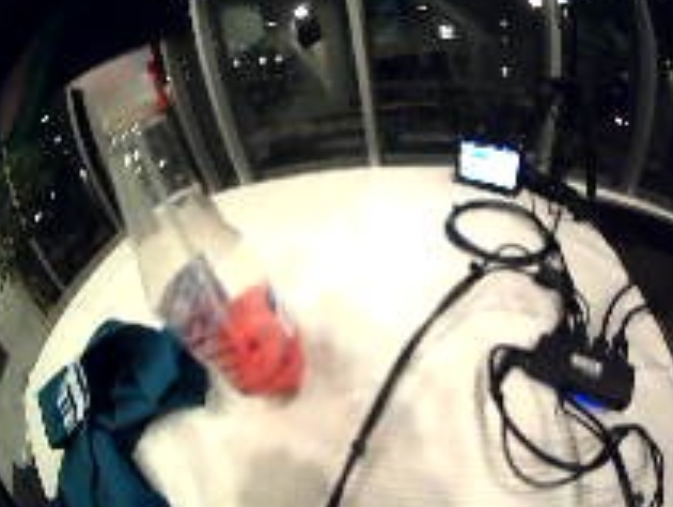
Along the viewing direction, how far away is the spot at pixel (229, 409), in cm? No need to be exact.

I'd estimate 19 cm.

Tell me the distance between the camera and the spot at pixel (443, 396). (Unit: cm) No need to be exact.

Around 17 cm.

Is the spot at pixel (440, 479) nearer the camera than the spot at pixel (568, 229), or is it the reverse?

The spot at pixel (440, 479) is nearer.

For this image, determine the depth of the spot at pixel (302, 251). (Unit: cm) No need to be exact.

34 cm, roughly.

